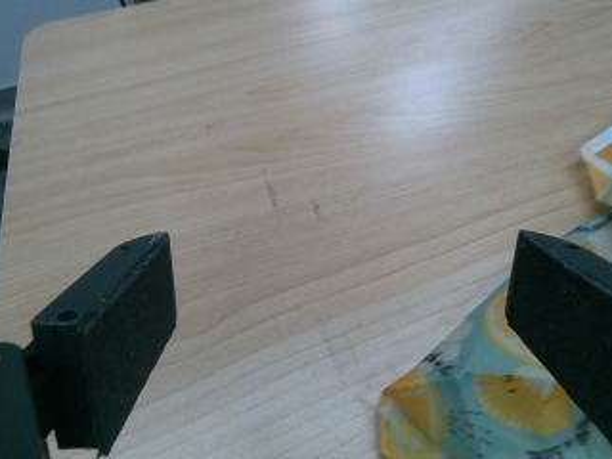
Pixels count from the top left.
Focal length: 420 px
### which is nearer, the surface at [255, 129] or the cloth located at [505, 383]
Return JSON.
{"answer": "cloth located at [505, 383]"}

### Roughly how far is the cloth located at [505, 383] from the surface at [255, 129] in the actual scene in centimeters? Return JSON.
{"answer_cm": 20.2}

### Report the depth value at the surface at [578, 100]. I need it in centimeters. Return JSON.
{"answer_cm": 27.7}

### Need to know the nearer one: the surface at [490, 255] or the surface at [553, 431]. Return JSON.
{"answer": "surface at [553, 431]"}

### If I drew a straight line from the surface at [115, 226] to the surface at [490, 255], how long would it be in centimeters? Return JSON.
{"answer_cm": 19.6}

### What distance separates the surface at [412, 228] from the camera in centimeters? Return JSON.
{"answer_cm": 21.7}

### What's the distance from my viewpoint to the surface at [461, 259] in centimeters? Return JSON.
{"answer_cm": 20.4}

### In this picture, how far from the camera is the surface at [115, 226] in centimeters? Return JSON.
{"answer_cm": 22.3}

